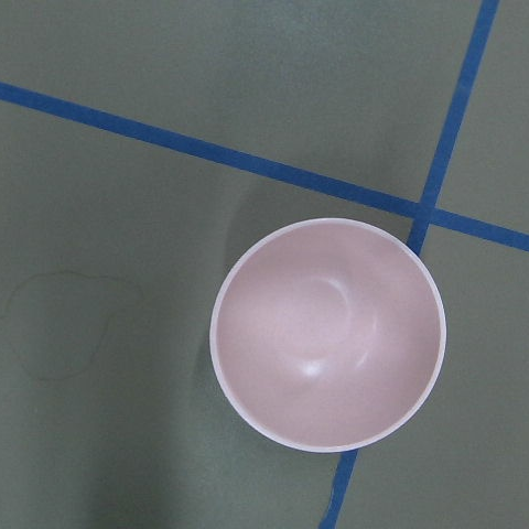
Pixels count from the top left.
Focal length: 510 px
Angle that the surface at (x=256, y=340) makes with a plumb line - 50°
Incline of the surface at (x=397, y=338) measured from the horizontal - 62°
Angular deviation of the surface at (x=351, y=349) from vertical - 67°
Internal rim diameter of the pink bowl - 4.6 inches
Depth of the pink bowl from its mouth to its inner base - 1.9 inches
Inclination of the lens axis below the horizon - 83°
